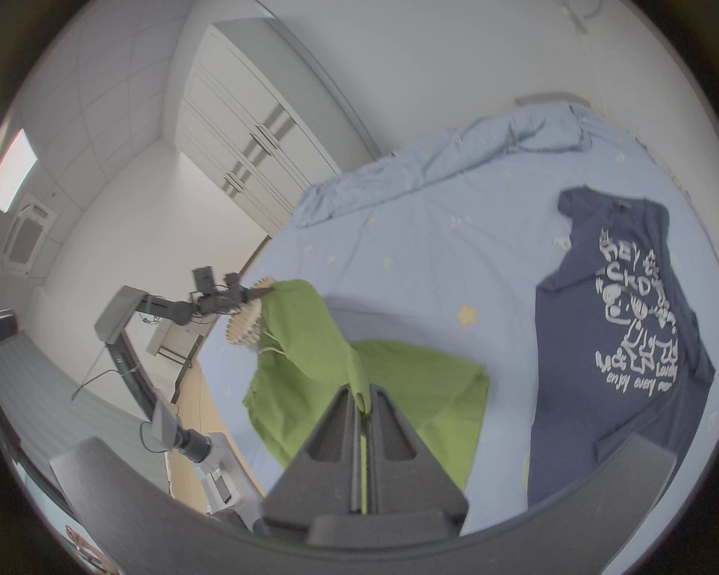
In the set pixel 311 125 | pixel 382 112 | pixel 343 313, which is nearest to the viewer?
pixel 343 313

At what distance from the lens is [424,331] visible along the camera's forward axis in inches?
12.10

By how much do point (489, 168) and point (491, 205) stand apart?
7.90 inches

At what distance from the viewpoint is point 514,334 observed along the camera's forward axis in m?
0.222

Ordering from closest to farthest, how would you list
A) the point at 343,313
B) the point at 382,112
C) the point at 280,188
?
1. the point at 343,313
2. the point at 382,112
3. the point at 280,188

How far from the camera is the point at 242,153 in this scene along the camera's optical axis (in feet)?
4.339

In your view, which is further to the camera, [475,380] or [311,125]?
[311,125]

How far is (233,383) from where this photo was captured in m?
0.533

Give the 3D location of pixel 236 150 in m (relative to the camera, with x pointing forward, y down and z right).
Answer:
(1.303, -1.197, -1.070)

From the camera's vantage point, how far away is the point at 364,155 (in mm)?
1430

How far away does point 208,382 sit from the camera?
0.649m

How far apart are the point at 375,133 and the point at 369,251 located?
1.433 meters

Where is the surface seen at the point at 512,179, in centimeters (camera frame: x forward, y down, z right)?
(37.7, -27.6, 39.2)

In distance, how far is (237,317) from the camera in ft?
2.227

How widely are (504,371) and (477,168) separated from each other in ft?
1.896

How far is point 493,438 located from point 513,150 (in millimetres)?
739

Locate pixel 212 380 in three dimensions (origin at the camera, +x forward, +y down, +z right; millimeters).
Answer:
(632, 384, -601)

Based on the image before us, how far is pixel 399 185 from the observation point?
2.091 feet

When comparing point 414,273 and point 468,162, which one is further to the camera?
point 468,162

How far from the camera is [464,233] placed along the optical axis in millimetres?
375

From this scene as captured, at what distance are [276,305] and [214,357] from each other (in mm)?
651

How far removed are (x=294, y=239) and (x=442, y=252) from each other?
0.828 m
